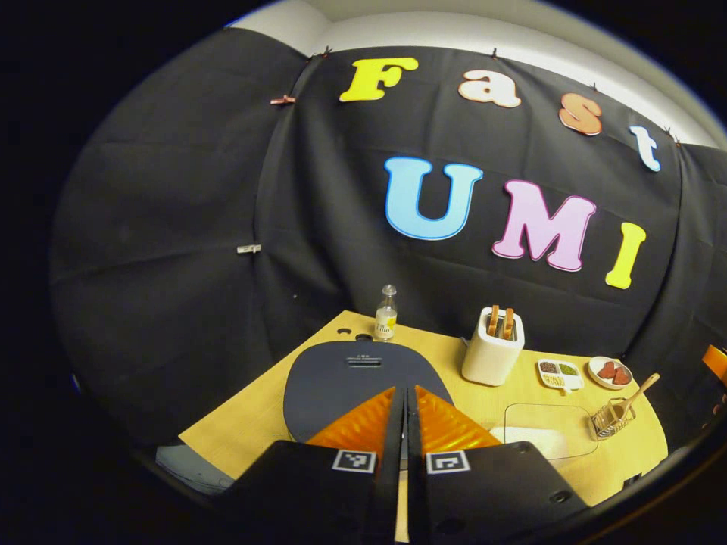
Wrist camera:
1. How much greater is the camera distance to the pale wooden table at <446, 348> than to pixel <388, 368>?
by 359mm
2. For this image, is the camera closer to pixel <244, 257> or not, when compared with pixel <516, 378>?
no
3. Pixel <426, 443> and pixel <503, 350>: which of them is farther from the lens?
Pixel <503, 350> is farther.
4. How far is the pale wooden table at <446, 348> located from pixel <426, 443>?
Roughly 690mm in a straight line.
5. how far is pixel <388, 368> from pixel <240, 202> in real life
Best guess: 863mm.
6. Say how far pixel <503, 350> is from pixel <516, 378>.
Roughly 178mm.
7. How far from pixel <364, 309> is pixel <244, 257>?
Somewhere around 554mm.
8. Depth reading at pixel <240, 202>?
Looks like 831mm.
